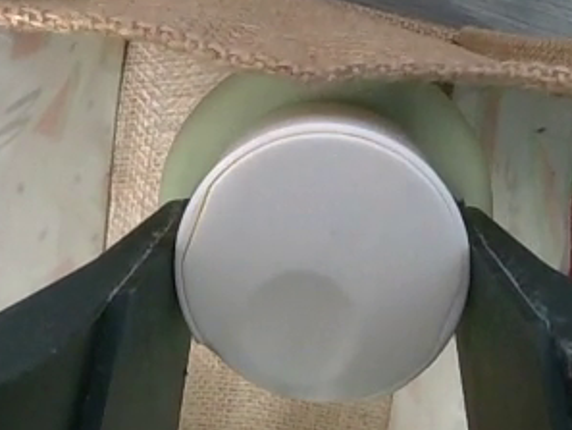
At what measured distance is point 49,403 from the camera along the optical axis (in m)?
0.077

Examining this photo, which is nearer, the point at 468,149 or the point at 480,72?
the point at 480,72

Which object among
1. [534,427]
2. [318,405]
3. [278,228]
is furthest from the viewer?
[318,405]

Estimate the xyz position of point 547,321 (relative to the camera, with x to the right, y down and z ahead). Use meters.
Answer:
(0.030, 0.012, 0.088)

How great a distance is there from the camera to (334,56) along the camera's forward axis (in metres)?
0.131

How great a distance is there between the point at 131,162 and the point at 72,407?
0.646 ft

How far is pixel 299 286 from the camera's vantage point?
0.124m

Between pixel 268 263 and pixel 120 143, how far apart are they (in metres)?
0.163

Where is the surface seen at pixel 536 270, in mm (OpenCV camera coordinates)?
(35, 8, 105)

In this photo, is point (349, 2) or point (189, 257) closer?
point (189, 257)

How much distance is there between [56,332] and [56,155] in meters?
0.158

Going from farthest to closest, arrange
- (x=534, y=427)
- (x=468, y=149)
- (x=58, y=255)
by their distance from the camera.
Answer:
(x=58, y=255) > (x=468, y=149) > (x=534, y=427)

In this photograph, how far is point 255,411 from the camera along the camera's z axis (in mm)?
296

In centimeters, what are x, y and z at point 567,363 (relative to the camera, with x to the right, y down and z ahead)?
(2.8, 1.5, 7.6)

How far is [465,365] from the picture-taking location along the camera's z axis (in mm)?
138

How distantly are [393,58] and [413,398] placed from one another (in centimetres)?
16.3

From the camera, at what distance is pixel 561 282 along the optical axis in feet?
0.330

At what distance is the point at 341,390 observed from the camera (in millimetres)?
129

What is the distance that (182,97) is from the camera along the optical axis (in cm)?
26.7

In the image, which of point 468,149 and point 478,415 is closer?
point 478,415

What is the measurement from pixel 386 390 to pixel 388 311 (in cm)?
1.4

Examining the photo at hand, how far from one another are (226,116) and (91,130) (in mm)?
116

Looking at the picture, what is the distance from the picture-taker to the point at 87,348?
0.291ft
